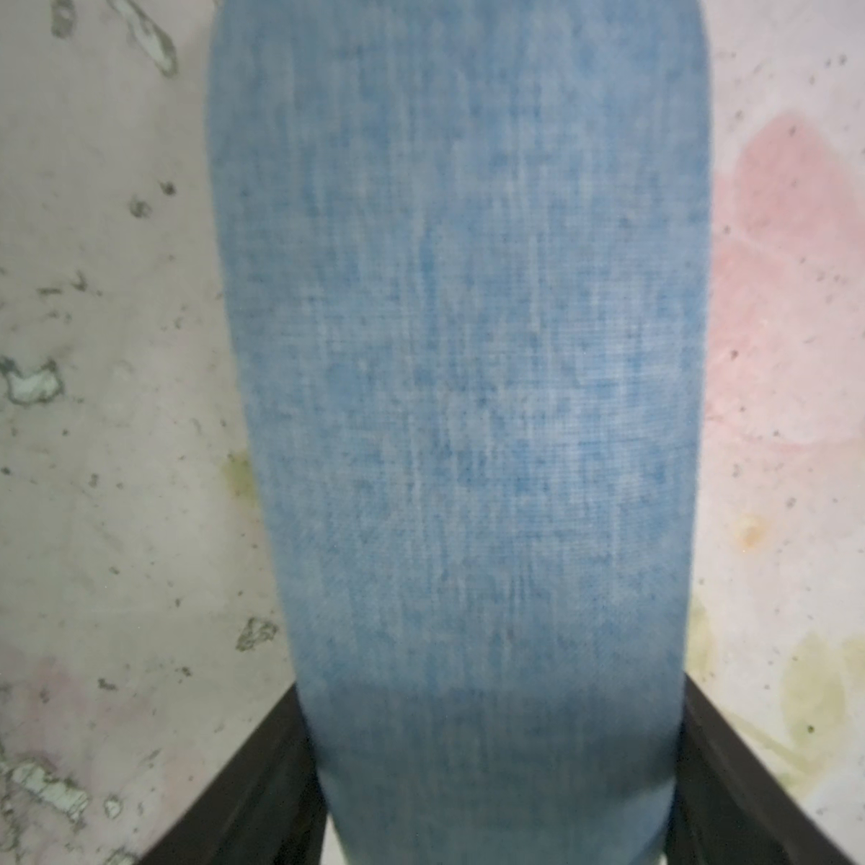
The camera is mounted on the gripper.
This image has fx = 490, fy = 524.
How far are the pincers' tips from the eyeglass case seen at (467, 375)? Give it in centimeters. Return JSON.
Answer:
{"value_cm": 6.7}
